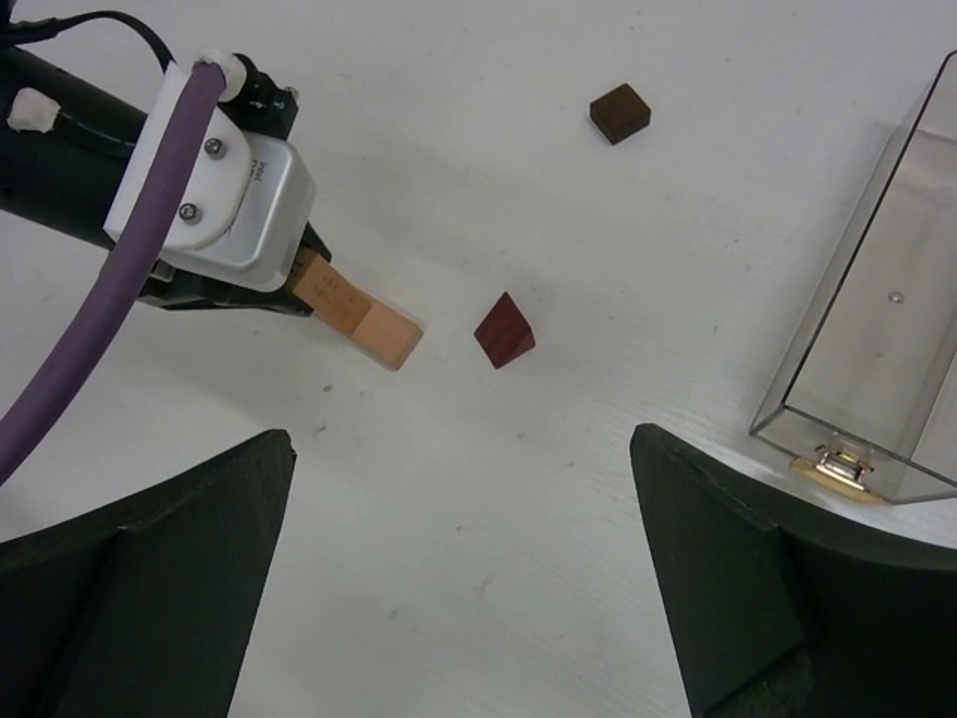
Prompt: how far sideways is the box seen at 882,299 from the tool tip
In cm, please.
Response: right by 23.4

Prompt: In the direction the gripper is pointing, how far off is the box seen at 882,299, in cm? Leave out the unit.
Response: 15.8

